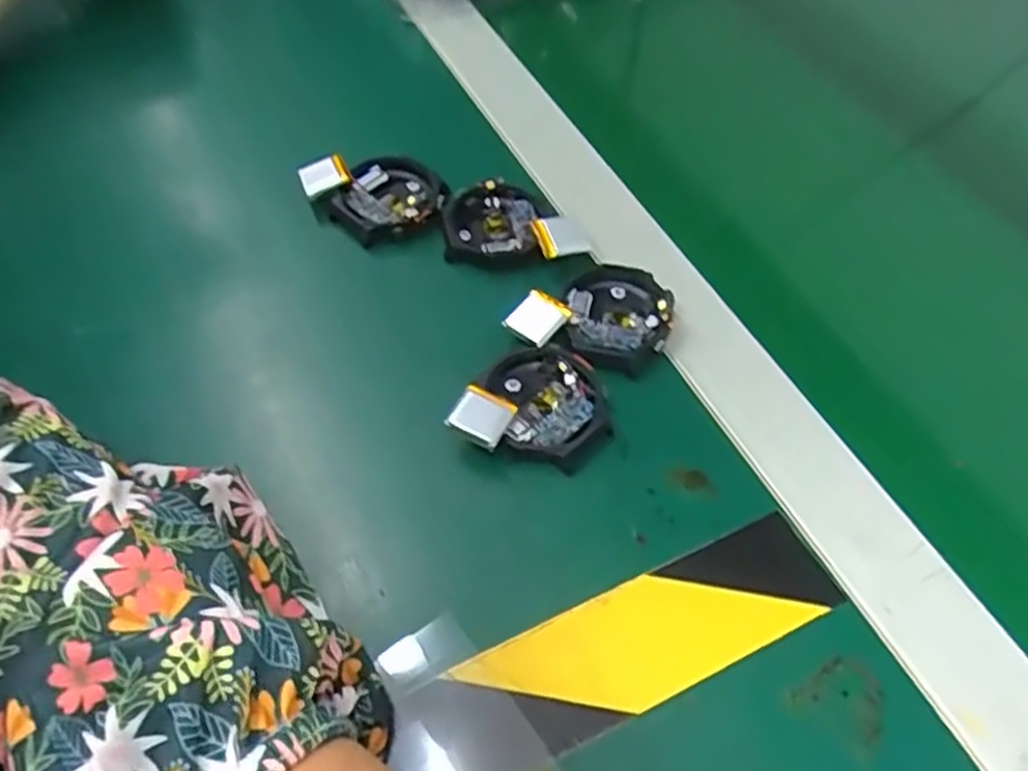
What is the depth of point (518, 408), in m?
0.30
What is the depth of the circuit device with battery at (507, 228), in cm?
37.0
